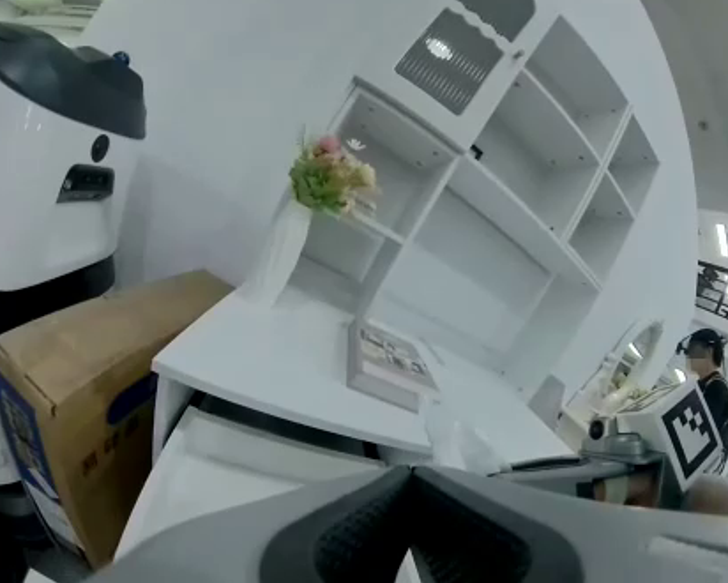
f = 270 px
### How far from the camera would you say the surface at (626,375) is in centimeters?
around 135.9 cm

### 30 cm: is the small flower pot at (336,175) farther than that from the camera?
yep

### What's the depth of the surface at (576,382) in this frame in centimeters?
around 122.1 cm

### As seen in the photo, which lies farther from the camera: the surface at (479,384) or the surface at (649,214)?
the surface at (649,214)

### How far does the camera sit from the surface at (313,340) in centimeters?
around 51.2 cm

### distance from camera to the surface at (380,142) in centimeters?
around 78.7 cm

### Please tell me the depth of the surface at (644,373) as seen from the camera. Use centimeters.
around 127.5 cm

